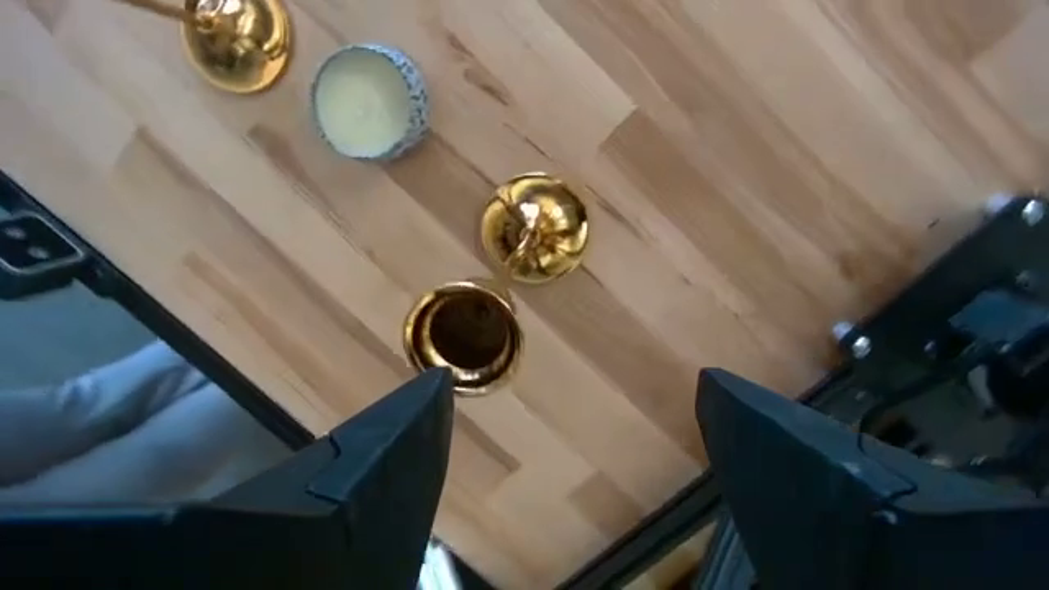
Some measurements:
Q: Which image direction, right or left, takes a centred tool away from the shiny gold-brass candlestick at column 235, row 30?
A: right
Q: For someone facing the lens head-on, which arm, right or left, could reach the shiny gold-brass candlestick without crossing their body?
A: right
